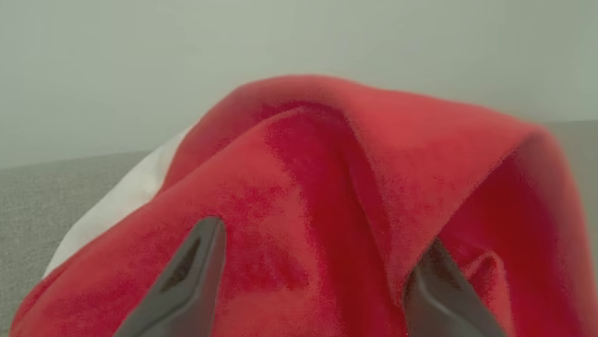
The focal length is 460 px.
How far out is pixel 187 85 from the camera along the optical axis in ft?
1.612

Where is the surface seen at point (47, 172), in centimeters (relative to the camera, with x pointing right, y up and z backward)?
(-16.0, -0.2, -28.9)

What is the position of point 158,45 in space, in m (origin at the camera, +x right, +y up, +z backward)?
(-0.138, 0.120, -0.451)

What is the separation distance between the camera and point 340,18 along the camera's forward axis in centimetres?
50.9

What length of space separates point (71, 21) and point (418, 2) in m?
0.362

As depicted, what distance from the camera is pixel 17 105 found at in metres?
0.431

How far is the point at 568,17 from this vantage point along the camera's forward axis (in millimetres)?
600

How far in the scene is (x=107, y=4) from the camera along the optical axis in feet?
1.338

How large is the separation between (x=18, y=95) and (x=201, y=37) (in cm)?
18.0

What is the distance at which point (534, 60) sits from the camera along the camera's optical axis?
0.635m

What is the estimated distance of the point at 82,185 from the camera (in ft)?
0.917

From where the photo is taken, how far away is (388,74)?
0.580 m

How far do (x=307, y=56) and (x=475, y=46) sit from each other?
228 mm

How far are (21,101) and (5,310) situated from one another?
0.294 m

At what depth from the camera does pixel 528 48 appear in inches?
24.16

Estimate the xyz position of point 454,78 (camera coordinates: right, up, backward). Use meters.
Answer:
(0.207, 0.121, -0.609)
